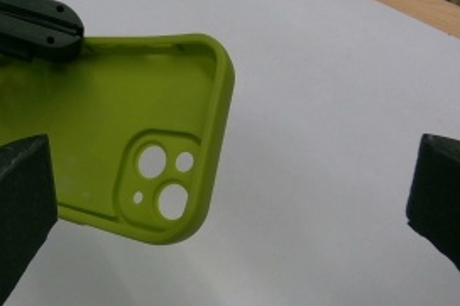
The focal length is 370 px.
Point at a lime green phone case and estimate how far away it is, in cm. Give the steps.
Pixel: (129, 105)
Edge pixels: (61, 217), (111, 37)
Apparent size = sqrt((111 - 61)^2 + (217 - 37)^2) = 187 px
True size ≈ 7.5 cm
Depth = focal length * true size / apparent size = 370 * 7.5 / 187 = 14.8 cm
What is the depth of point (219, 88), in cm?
12.6
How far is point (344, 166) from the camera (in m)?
0.278
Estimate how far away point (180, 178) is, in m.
0.130
